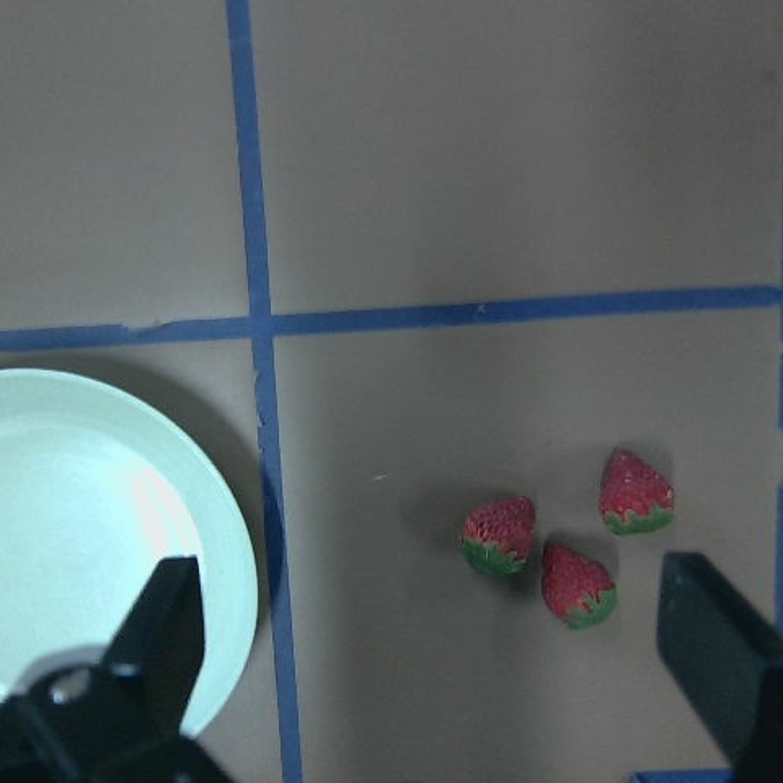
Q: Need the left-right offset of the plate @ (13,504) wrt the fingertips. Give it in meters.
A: left by 0.182 meters
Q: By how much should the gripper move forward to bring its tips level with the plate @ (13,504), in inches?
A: about 7.1 inches
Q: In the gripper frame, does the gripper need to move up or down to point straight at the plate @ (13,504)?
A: down
